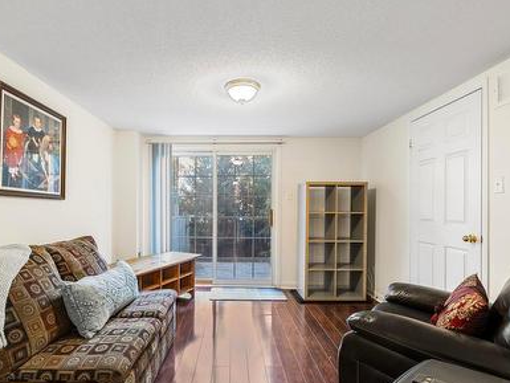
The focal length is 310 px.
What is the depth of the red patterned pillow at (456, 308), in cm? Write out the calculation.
Edge pixels: (477, 275), (435, 326)
Real size: about 32.6 cm
Size in the image = sqrt((477 - 435)^2 + (326 - 275)^2) = 66 px
Depth = focal length * real size / size in the image = 310 * 32.6 / 66 = 153.1 cm
